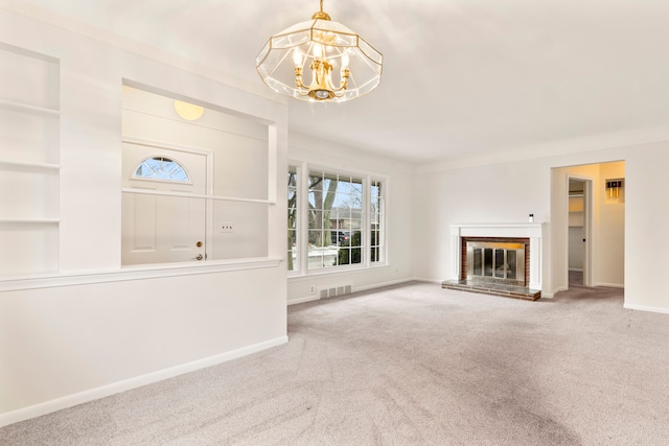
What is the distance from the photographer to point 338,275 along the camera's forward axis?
5.76 metres

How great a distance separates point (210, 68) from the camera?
289 cm

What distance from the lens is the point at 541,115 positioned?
13.8 ft

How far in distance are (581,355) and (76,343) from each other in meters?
4.03

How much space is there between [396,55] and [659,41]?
1.91 m

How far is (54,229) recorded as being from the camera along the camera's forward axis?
7.57 ft

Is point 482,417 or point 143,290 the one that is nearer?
point 482,417

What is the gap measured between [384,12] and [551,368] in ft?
9.86

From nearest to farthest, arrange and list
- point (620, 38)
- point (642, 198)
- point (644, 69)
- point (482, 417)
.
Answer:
point (482, 417), point (620, 38), point (644, 69), point (642, 198)

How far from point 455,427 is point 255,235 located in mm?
3070

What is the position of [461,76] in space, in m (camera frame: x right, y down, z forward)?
(1.18, -1.35, 3.16)

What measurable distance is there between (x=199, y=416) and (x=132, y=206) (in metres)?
2.12

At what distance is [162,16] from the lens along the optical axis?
2264 millimetres

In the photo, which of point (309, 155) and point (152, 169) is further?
point (309, 155)

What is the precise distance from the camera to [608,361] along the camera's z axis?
9.62 feet

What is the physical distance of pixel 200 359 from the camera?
2.81m

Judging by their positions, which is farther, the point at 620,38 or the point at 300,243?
the point at 300,243

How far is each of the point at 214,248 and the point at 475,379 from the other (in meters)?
2.93

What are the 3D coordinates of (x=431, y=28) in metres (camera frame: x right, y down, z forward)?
(0.67, -1.35, 2.38)

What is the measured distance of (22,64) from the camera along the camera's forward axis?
7.25 ft

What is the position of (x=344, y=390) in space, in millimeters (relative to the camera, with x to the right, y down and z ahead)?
(70, 1184, 2418)

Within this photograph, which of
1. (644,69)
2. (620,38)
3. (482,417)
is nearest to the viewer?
(482,417)

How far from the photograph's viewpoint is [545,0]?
2.08m
